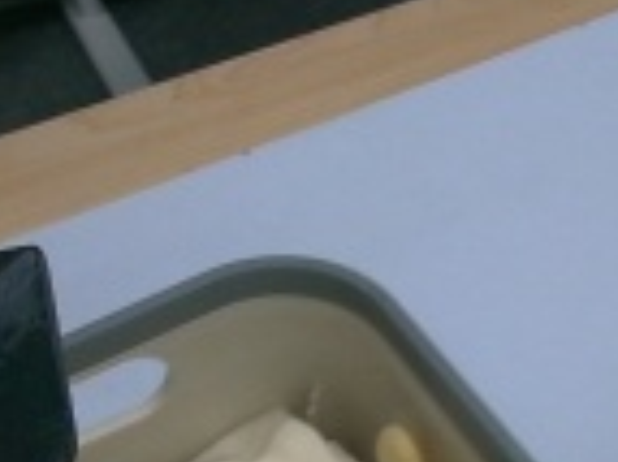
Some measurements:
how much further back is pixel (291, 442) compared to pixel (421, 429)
39 mm
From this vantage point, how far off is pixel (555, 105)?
455 mm
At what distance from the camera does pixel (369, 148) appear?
440 mm
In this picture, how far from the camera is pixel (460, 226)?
396 mm
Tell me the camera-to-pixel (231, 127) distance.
490 mm
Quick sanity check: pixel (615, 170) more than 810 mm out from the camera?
no
